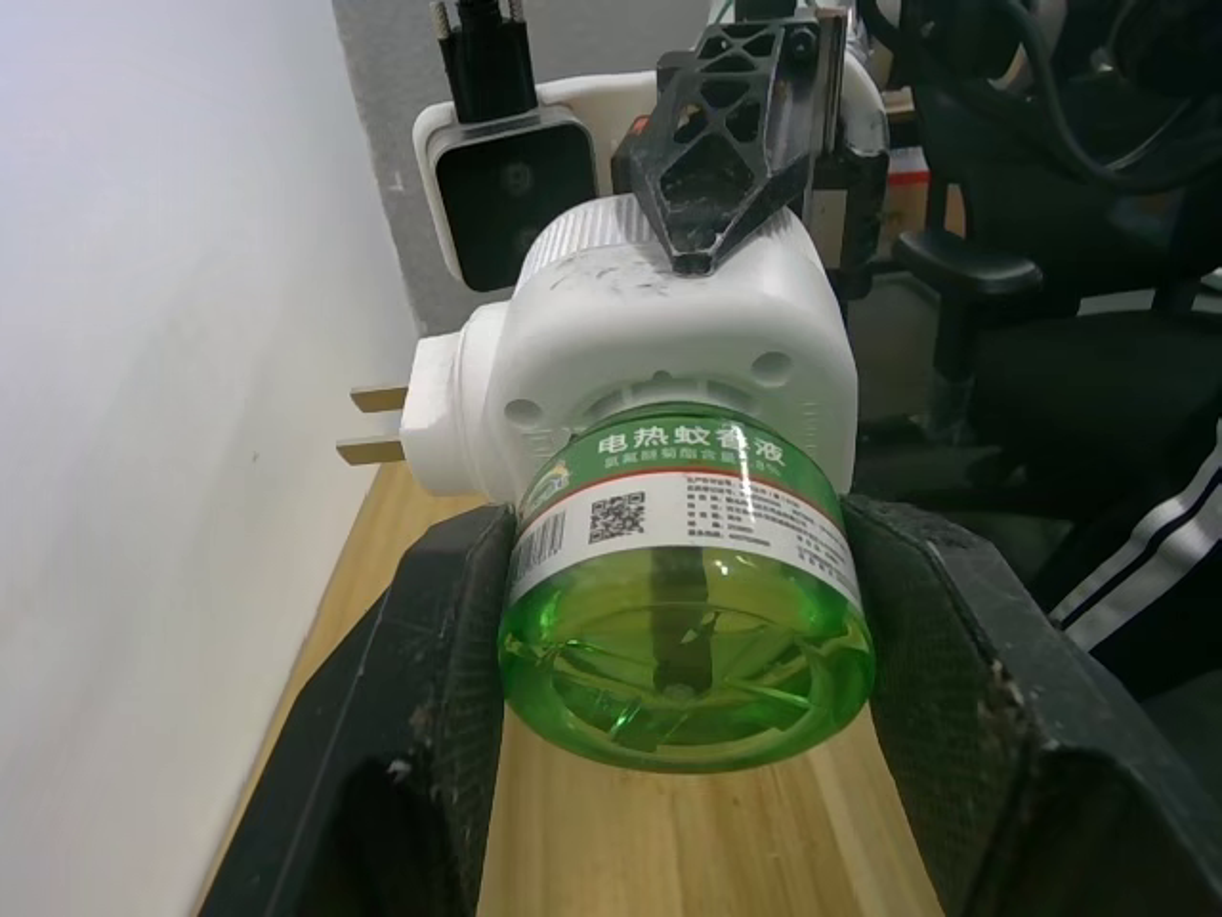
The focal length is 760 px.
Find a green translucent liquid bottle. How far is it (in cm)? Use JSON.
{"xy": [638, 572], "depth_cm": 7.2}
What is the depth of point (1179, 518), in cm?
64.4
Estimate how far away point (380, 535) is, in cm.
44.1
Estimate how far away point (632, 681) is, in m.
0.079
